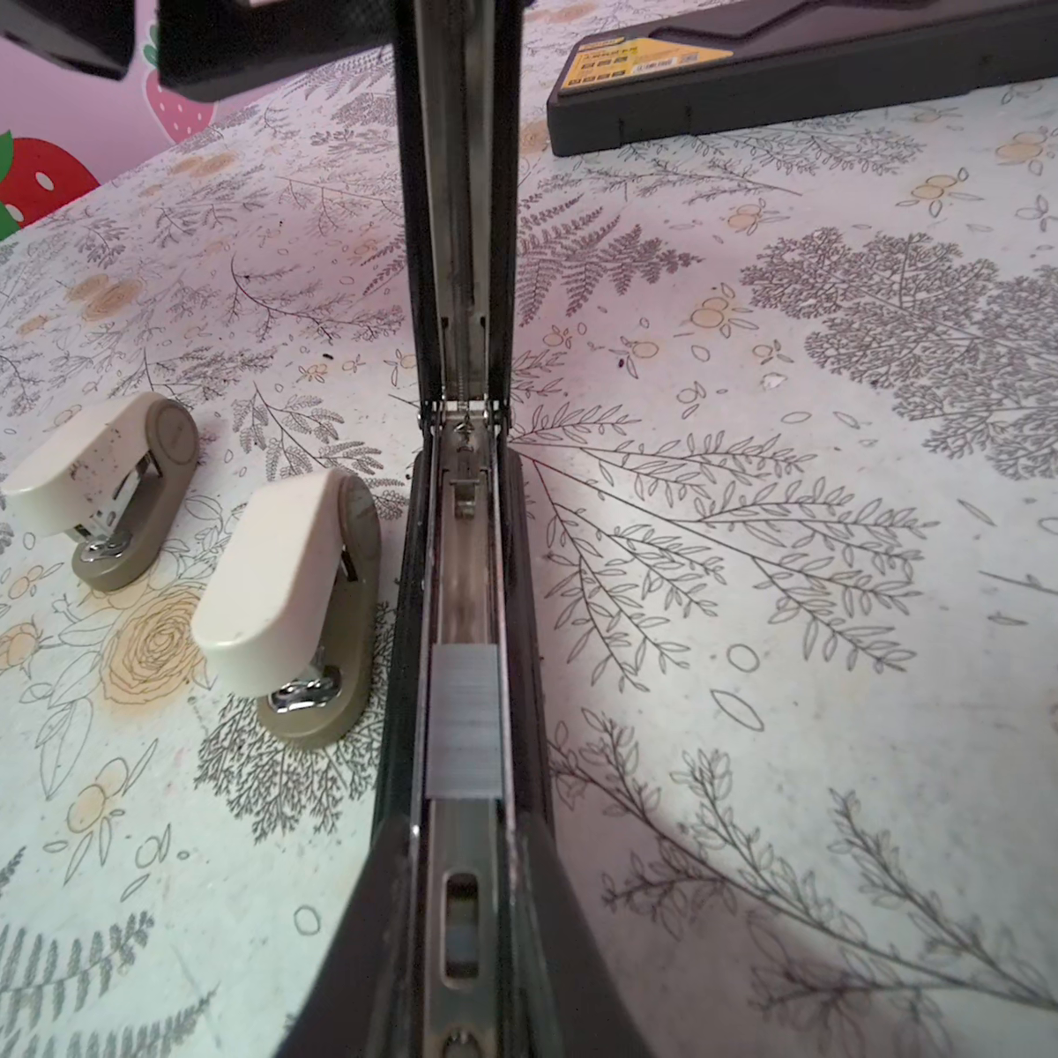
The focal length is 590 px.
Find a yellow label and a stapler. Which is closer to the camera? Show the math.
Yellow label: pixel (612, 60), depth: about 30.5 cm
Stapler: pixel (100, 482), depth: about 18.6 cm
Comparison: 18.6 < 30.5
Answer: stapler
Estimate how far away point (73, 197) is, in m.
0.56
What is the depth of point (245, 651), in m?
0.12
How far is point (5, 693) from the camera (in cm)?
18.1
